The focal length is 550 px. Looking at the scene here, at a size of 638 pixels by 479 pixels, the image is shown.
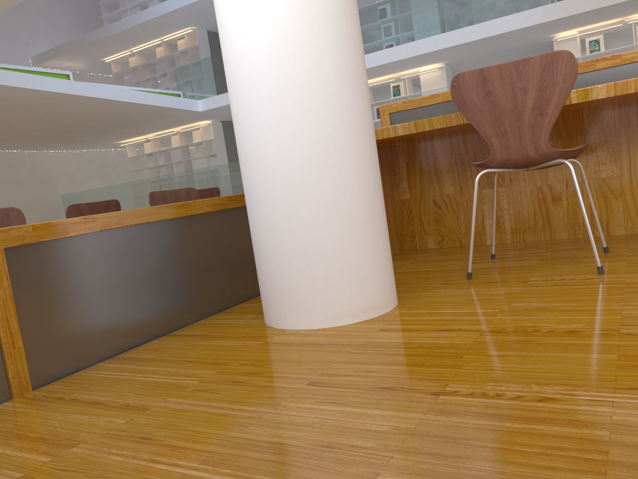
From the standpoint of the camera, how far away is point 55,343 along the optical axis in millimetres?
1451

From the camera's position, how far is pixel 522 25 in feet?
25.4

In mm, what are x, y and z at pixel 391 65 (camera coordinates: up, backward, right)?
(2840, -9012, 1184)

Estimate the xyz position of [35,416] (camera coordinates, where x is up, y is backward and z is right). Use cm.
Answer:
(-38, -119, -61)

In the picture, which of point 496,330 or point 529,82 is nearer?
point 496,330

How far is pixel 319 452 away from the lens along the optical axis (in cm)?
84

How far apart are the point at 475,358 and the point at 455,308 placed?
0.43 m

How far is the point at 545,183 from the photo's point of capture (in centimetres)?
248

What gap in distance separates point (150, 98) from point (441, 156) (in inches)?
326

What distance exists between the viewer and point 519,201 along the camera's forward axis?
255 cm

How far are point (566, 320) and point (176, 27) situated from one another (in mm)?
12109

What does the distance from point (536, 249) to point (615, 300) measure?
37.0 inches

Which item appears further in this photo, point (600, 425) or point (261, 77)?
point (261, 77)

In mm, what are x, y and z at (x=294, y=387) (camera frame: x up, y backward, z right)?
(-303, -1132, -50)

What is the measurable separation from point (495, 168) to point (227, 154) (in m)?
11.2

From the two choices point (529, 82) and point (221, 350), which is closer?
point (221, 350)

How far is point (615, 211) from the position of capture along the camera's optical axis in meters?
2.36

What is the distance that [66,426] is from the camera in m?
1.10

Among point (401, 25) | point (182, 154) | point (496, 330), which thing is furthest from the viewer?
point (182, 154)

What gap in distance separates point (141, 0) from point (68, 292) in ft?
42.5

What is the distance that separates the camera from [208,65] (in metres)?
10.7

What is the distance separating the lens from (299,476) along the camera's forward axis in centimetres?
78

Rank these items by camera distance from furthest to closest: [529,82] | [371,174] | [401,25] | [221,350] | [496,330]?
[401,25], [529,82], [371,174], [221,350], [496,330]
